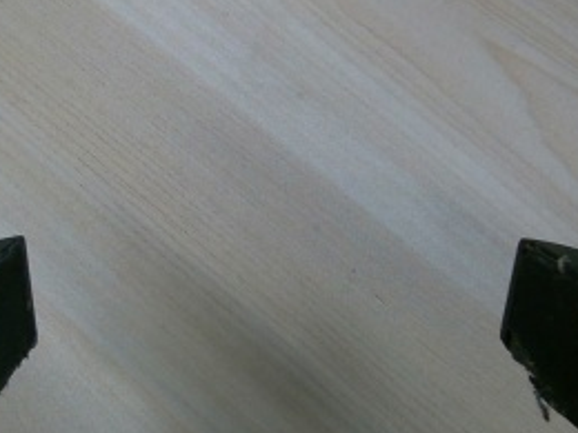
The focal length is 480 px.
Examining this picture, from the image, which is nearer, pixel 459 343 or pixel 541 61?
pixel 459 343

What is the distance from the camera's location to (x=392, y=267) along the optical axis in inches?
5.84

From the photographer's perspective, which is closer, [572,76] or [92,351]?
[92,351]

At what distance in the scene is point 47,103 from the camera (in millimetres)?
145

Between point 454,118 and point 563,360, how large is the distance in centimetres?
9.5

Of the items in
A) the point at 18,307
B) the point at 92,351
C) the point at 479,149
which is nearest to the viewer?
the point at 18,307

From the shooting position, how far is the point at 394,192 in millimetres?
153

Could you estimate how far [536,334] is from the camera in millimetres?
88

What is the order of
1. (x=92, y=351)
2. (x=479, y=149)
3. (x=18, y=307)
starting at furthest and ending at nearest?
1. (x=479, y=149)
2. (x=92, y=351)
3. (x=18, y=307)

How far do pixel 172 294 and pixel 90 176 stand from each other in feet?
0.146

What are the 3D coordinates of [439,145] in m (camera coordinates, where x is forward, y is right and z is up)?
(0.158, 0.046, 0.022)

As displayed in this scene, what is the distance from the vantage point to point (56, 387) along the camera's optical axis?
129 millimetres

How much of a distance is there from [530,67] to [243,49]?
0.304 feet

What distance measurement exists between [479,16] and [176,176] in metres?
0.113

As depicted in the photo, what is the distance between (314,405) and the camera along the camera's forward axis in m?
0.137

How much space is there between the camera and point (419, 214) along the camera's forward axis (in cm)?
15.3

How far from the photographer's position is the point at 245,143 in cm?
15.0

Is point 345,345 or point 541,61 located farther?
point 541,61

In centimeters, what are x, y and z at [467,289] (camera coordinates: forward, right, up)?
(15.0, 5.2, -2.2)

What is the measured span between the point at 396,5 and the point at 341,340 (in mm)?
110

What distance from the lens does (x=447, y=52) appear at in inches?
6.49

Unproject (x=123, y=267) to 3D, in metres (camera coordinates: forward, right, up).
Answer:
(0.138, -0.049, -0.015)

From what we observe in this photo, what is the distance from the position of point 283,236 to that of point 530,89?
0.305ft
